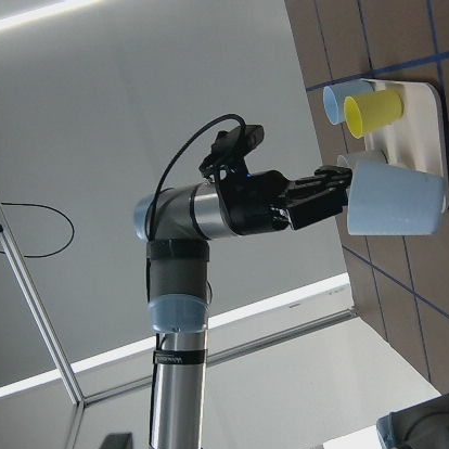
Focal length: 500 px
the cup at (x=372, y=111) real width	65mm
